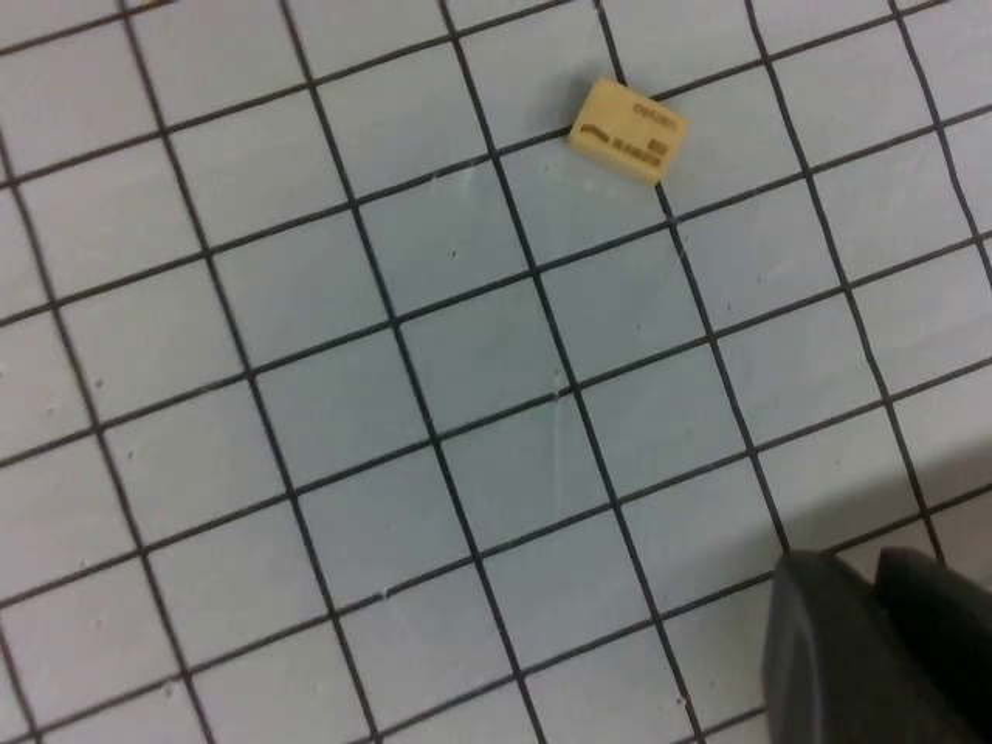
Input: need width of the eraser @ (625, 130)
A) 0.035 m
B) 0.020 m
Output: A
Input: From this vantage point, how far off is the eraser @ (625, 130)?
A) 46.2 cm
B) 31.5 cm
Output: B
